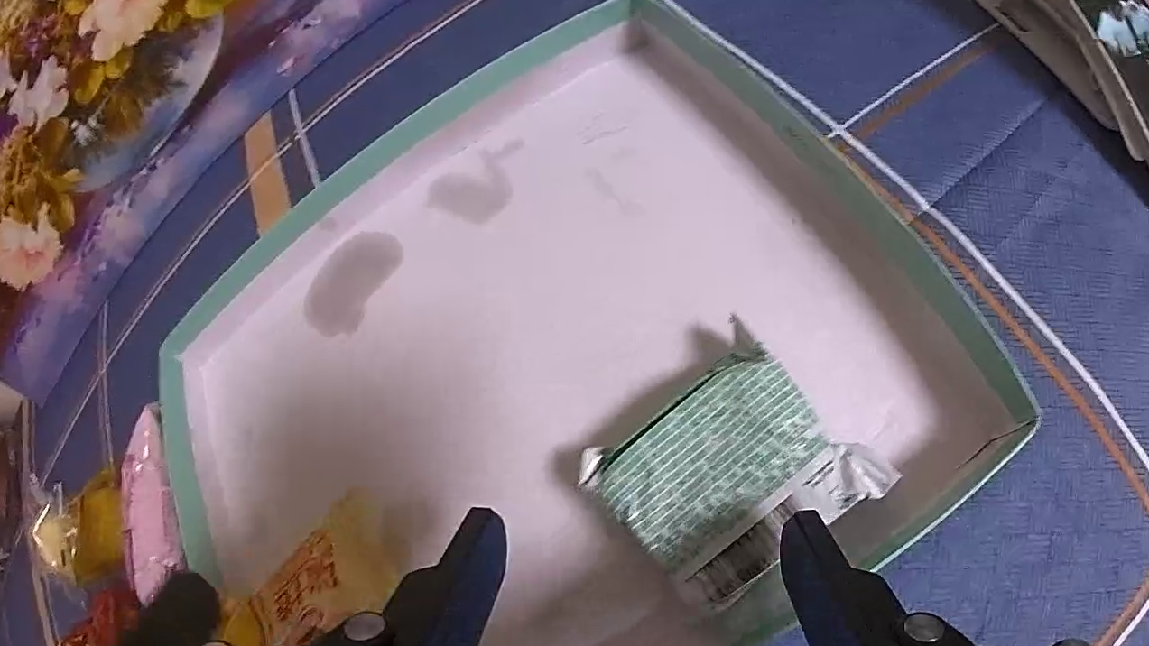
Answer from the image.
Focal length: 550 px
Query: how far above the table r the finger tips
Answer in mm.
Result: Around 43 millimetres.
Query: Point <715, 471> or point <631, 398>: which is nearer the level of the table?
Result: Point <631, 398>.
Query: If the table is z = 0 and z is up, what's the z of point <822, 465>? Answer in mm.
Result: Around 31 millimetres.
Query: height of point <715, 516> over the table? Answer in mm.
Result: Around 29 millimetres.
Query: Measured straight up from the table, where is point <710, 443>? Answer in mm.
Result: Around 30 millimetres.
